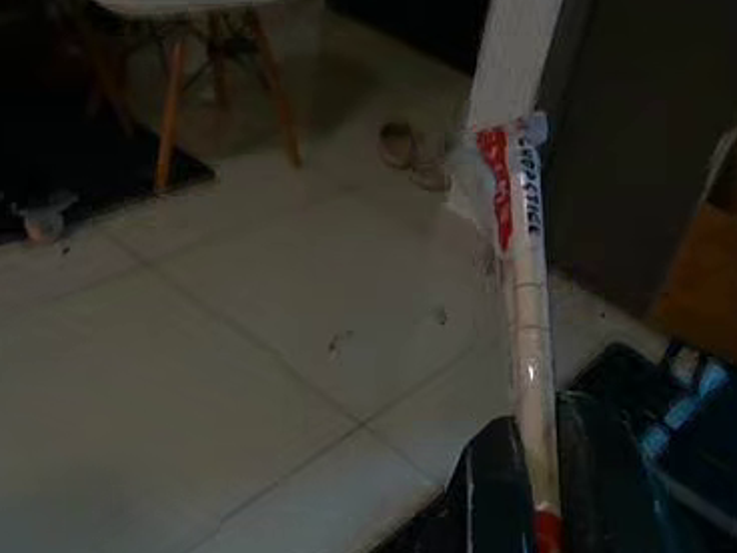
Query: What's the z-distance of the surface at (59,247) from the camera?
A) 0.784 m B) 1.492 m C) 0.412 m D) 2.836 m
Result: B) 1.492 m
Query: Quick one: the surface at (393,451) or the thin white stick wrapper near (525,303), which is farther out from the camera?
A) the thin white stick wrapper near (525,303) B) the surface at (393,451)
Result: B) the surface at (393,451)
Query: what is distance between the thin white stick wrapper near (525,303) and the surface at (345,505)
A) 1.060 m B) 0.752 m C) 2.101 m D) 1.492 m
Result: A) 1.060 m
